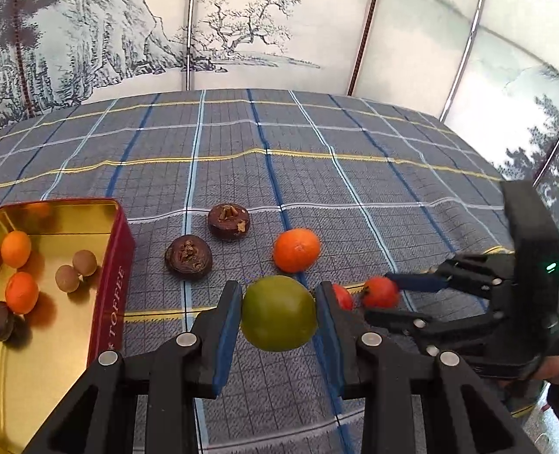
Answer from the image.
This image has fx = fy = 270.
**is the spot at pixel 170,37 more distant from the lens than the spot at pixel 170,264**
Yep.

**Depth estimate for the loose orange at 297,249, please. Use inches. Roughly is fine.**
9 inches.

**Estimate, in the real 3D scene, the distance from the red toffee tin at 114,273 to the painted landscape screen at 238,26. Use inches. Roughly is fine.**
26 inches.

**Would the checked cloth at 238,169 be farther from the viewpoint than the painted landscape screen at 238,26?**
Nope.

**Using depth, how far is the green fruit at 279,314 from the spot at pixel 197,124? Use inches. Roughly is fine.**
16 inches.

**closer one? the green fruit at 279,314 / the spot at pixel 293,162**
The green fruit at 279,314.

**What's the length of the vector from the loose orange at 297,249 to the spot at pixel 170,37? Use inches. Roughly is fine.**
26 inches.

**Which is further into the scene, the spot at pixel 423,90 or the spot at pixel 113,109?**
The spot at pixel 423,90.

